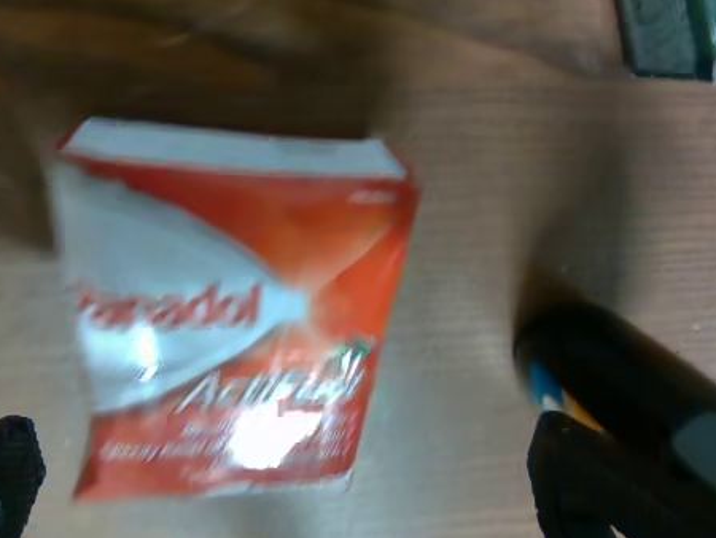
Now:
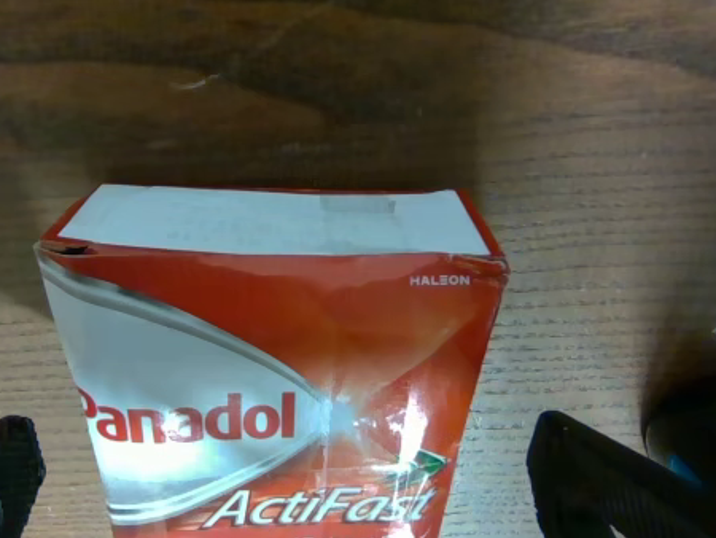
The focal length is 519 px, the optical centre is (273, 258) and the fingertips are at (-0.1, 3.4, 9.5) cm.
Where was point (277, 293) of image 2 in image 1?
[253, 202]
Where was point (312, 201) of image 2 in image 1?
[269, 141]
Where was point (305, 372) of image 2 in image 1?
[271, 267]
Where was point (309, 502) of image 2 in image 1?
[265, 384]
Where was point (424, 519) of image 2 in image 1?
[355, 399]
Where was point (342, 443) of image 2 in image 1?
[295, 329]
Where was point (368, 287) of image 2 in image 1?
[320, 199]
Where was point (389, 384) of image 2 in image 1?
[333, 279]
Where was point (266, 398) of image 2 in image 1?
[238, 289]
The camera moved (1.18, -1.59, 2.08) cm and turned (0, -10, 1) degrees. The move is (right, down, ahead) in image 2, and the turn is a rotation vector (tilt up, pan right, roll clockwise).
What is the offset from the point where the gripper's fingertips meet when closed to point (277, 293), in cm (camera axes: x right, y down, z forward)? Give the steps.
Same point in image 1: (253, 202)
Lens distortion: small
With the camera's turn undone = (253, 202) rotated by (0, 10, -1) degrees = (343, 201)
Shift in y = 201 - 293 = -92 px
Pixels from centre = 201 - 258 = -57 px
Depth = (focal length * move down - pixels from centre * move ahead) / shift = (519 * (-1.59) - (-57) * 2.08) / (-92) = (-825.21 - (-118.56)) / (-92) = -706.65 / (-92) = 7.7 cm
Right of the camera = (x - centre x) * depth / focal length = (277 - 273) * 7.7 / 519 = 0.1 cm
Down from the camera = (y - centre y) * depth / focal length = (293 - 258) * 7.7 / 519 = 0.5 cm
From the fingertips = (right, down, depth) - fingertips = (0.1, 0.5, 7.7) - (-0.1, 3.4, 9.5) = (0.2, -2.9, -1.8) cm
Would the fingertips close on that exact spot? no
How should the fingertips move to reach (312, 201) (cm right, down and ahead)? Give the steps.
Same point in image 1: (269, 141)
Lens distortion: small
With the camera's turn undone = (269, 141) rotated by (0, 10, -1) degrees = (358, 139)
Shift in y = 139 - 201 = -62 px
Pixels from centre = 139 - 258 = -119 px
Depth = (focal length * move down - pixels from centre * move ahead) / shift = (519 * (-1.59) - (-119) * 2.08) / (-62) = (-825.21 - (-247.52)) / (-62) = -577.69 / (-62) = 9.3 cm
Right of the camera = (x - centre x) * depth / focal length = (312 - 273) * 9.3 / 519 = 0.7 cm
Down from the camera = (y - centre y) * depth / focal length = (201 - 258) * 9.3 / 519 = -1.0 cm
From the fingertips = (right, down, depth) - fingertips = (0.7, -1.0, 9.3) - (-0.1, 3.4, 9.5) = (0.8, -4.4, -0.2) cm
Would the fingertips close on that exact spot? no
